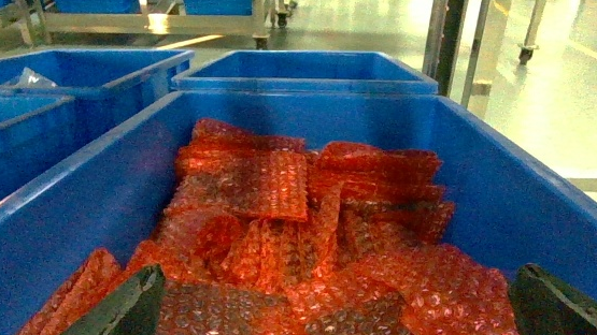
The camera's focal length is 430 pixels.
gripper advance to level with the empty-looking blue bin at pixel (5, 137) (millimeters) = 302
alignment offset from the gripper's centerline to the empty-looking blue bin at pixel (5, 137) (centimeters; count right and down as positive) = [-30, 10]
